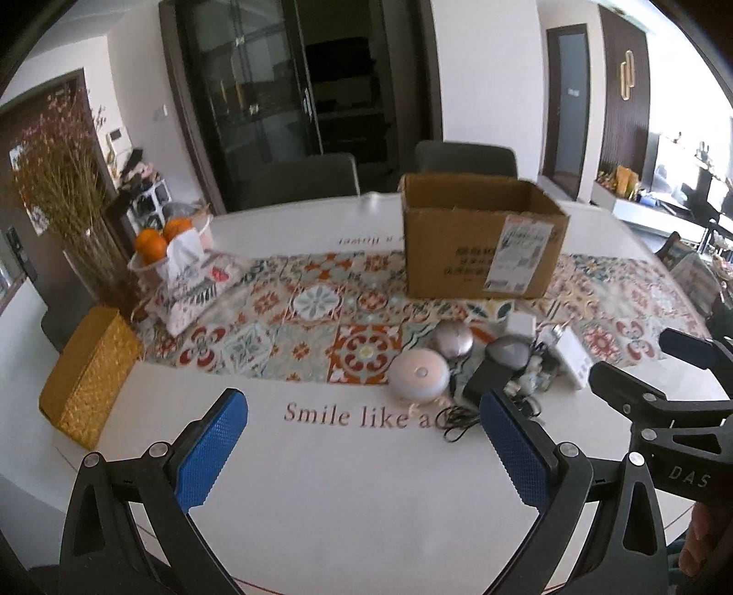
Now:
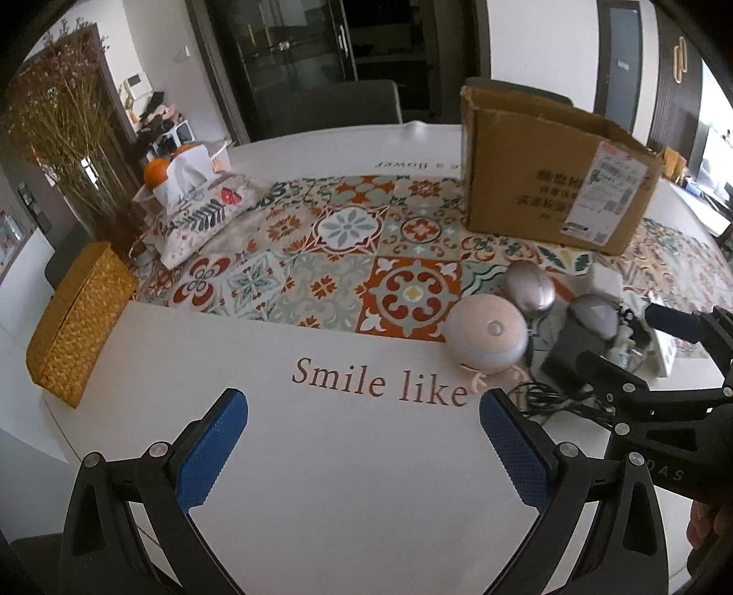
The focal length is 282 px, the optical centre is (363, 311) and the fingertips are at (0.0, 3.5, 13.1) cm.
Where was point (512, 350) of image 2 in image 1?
[434, 386]
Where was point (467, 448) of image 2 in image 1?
[411, 456]
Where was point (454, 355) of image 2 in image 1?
[395, 393]
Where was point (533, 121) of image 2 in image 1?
[448, 213]
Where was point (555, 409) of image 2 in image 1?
[469, 423]
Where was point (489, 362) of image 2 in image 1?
[418, 396]
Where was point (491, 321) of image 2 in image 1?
[418, 368]
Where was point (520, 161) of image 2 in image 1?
[441, 244]
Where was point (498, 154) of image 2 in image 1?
[424, 241]
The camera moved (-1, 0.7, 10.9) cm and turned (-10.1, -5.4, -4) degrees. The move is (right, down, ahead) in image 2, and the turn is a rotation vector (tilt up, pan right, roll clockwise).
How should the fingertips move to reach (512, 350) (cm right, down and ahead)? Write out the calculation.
Match in image 1: (434, 386)
Lens distortion: too large to triangulate
Depth ≈ 19.6 cm
Right of the camera ≈ 11.6 cm
Down from the camera ≈ 3.1 cm
From the fingertips = (right, down, depth) − fingertips = (11.6, 3.1, 19.6) − (0.0, 3.5, 13.1) = (11.6, -0.4, 6.5) cm
If I closed now, would that point be between the fingertips? no
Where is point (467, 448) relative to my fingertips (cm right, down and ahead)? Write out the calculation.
Match in image 1: (411, 456)
Lens distortion: noticeable, but triangulation still works here
With the camera's turn undone = (411, 456) rotated by (10.1, 5.4, 4) degrees = (426, 403)
Shift in y = 403 − 448 = -45 px
Pixels from centre = 403 − 311 = 92 px
Depth = (focal length × move down − pixels from centre × move ahead) / shift = (282 × 0.7 − 92 × 10.9) / (-45) = (197.4 − 1002.8) / (-45) = -805.4 / (-45) = 17.9 cm
Right of the camera ≈ 7.6 cm
Down from the camera ≈ 10.1 cm
From the fingertips = (right, down, depth) − fingertips = (7.6, 10.1, 17.9) − (0.0, 3.5, 13.1) = (7.6, 6.6, 4.8) cm
If I closed now, would that point be between the fingertips? no
